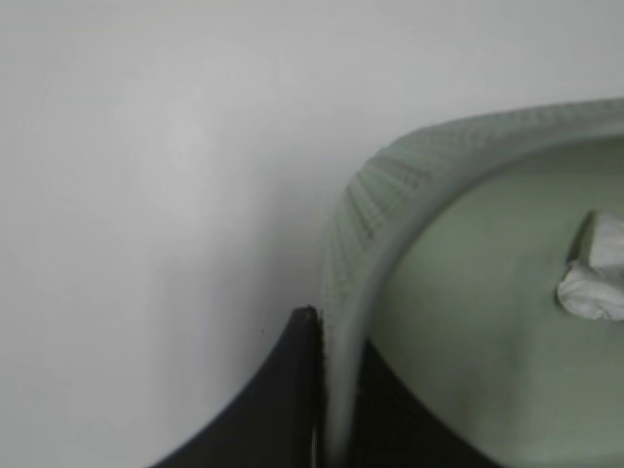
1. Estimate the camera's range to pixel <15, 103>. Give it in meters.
~0.226 meters
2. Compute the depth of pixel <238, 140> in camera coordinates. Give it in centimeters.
~23.5 centimeters
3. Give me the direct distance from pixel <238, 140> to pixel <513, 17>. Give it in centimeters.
~15.0 centimeters
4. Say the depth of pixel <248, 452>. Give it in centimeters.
~6.4 centimeters
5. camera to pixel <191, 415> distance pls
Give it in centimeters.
~24.4 centimeters
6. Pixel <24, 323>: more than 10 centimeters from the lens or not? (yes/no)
yes
